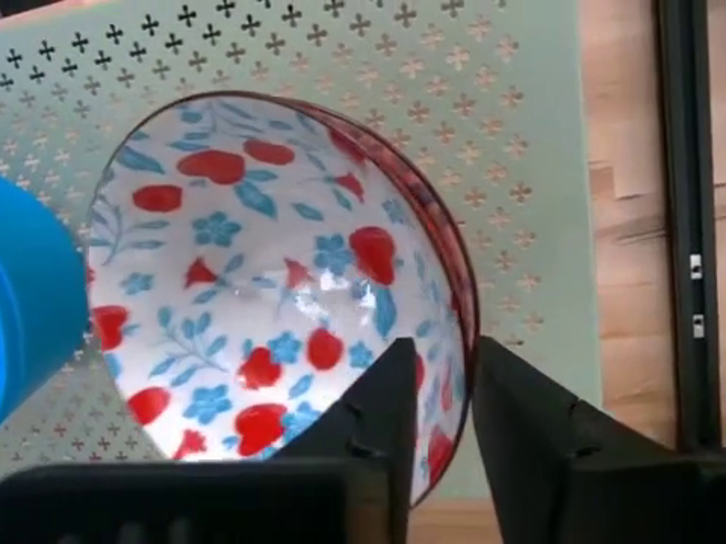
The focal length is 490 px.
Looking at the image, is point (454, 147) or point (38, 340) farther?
point (38, 340)

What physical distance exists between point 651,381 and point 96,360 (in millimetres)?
314

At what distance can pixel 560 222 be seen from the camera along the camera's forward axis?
0.167 meters

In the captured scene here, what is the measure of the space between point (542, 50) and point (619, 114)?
5.72 inches

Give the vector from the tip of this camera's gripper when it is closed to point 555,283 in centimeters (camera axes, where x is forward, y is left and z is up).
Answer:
(6.4, -5.1, 1.5)

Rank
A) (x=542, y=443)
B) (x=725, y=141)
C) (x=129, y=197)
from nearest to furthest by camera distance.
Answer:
(x=542, y=443)
(x=129, y=197)
(x=725, y=141)

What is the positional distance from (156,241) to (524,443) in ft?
0.419

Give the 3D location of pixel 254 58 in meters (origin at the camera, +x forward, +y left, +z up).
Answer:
(0.181, 0.039, 0.078)

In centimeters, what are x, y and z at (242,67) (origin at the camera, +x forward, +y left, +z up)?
(18.3, 4.4, 7.5)

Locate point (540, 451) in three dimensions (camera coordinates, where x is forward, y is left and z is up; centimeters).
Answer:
(6.3, -2.4, -2.4)

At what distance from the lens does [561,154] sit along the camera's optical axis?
0.532 ft

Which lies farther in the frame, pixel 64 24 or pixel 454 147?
pixel 64 24

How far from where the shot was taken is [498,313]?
180mm

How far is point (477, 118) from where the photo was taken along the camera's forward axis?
0.549 feet

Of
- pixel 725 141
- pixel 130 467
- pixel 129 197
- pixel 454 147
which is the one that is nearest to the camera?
pixel 130 467

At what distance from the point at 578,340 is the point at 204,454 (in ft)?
0.431

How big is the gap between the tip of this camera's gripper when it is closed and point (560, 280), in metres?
0.084

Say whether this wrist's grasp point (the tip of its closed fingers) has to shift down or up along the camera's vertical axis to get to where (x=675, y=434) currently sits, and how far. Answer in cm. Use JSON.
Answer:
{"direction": "down", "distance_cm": 8.7}

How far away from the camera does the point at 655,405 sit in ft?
0.985

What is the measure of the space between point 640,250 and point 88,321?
0.298 meters

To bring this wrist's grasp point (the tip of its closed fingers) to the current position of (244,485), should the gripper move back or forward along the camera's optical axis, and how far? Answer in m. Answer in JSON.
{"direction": "back", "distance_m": 0.073}

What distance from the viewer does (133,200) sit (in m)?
0.149

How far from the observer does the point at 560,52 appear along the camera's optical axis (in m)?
0.155

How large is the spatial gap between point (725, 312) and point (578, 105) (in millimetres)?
206

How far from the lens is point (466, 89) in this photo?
16.6 centimetres

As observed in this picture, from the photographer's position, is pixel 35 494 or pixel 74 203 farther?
pixel 74 203

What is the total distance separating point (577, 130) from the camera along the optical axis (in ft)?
0.522
